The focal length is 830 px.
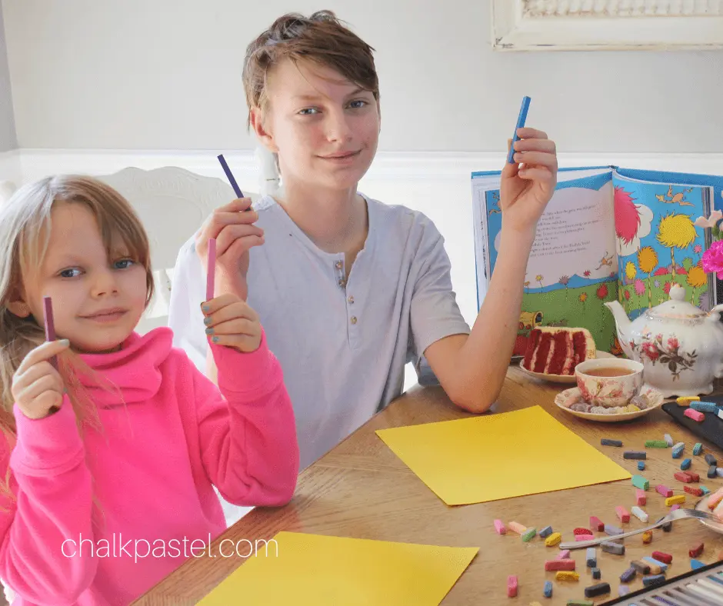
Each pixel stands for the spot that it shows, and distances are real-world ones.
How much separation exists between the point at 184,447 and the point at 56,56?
2213 mm

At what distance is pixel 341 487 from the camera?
0.90 metres

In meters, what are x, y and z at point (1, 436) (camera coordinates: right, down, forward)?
(-0.38, 0.14, 0.87)

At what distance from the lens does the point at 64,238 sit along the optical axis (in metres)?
0.90

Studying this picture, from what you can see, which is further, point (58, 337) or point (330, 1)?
point (330, 1)

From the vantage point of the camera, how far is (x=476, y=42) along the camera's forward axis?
93.8 inches

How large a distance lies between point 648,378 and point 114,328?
74 centimetres

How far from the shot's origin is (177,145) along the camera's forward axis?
2695 mm

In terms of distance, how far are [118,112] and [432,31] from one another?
107cm

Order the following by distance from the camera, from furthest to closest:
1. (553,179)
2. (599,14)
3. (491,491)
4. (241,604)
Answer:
(599,14) → (553,179) → (491,491) → (241,604)

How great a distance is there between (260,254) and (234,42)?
4.87 feet

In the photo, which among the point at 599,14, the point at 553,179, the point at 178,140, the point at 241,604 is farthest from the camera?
the point at 178,140

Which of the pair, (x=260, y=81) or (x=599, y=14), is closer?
(x=260, y=81)

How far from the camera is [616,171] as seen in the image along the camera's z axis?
1405mm

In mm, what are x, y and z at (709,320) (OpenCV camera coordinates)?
(492, 24, 1176)

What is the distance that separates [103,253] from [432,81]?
5.61ft

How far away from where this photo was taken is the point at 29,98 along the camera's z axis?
283 cm

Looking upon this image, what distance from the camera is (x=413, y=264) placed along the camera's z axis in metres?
1.37

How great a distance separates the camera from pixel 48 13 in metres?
2.75

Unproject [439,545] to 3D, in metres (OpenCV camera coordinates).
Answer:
(0.07, 0.23, 0.78)

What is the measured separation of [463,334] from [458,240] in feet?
4.41

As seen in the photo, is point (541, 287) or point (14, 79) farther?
point (14, 79)

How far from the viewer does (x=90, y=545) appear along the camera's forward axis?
0.85 meters
